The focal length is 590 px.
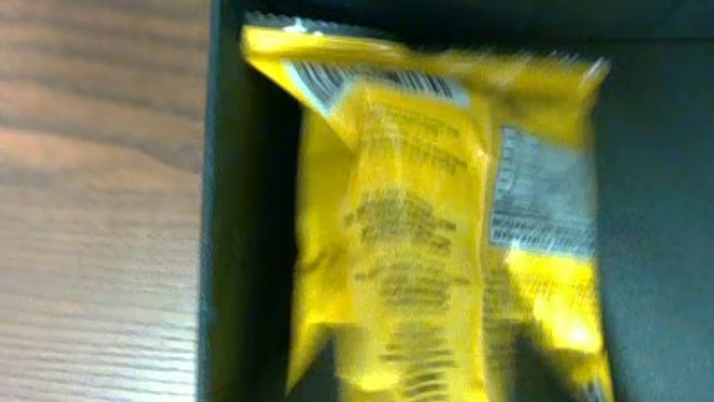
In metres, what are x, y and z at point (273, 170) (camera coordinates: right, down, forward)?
(-0.023, -0.009, 0.166)

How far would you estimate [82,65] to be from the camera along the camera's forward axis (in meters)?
0.217

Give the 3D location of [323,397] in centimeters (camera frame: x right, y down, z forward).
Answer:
(-0.4, 2.3, 7.1)

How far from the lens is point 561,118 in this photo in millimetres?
150

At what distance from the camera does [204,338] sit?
0.127m

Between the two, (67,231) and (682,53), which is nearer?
(682,53)

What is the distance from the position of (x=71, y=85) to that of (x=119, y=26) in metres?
0.027

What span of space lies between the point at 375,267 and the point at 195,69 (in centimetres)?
11.8

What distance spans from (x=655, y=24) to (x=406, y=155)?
0.098 metres

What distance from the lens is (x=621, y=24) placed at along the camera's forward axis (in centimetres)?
16.8

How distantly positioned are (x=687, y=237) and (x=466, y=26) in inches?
3.91

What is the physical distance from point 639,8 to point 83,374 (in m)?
0.213

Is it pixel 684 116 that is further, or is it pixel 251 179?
pixel 684 116

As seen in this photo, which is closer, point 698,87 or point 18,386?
point 698,87

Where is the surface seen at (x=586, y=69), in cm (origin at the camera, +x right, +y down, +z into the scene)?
(6.4, -3.6, 15.4)

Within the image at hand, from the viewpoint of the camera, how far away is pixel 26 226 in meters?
0.218

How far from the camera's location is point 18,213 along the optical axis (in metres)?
0.218

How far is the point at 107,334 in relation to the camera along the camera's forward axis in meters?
0.212

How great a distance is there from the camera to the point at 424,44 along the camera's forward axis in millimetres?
191

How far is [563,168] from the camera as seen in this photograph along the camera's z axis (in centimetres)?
14.8

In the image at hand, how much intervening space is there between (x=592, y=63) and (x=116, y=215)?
0.561 ft

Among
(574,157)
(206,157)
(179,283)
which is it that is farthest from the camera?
(179,283)

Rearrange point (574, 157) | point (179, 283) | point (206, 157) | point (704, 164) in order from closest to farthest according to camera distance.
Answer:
point (206, 157)
point (574, 157)
point (704, 164)
point (179, 283)
